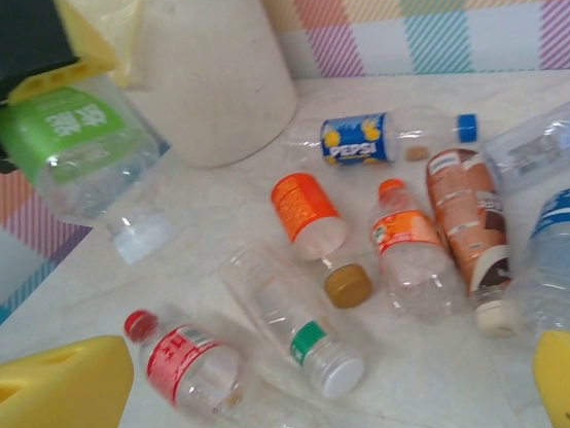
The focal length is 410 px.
### Using top-left origin pixel coordinates, which of the orange-labelled bottle near (304, 206) or the blue Pepsi bottle near (355, 138) has the maximum vertical coordinate?
The orange-labelled bottle.

### Poking the blue Pepsi bottle near (355, 138) so it drifts toward the green-labelled bottle near (77, 143): left or right side, as the camera sees it?
Right.

### Flicking between left and right images of a stereo camera here, which would appear to jump less: the green-labelled bottle near (77, 143) or the blue Pepsi bottle near (355, 138)?
The blue Pepsi bottle.

### In a 1x2 grid whose cells are indexed by decreasing x, which cell contains the green-labelled bottle near (77, 143), column 0 or column 1?
Column 1.

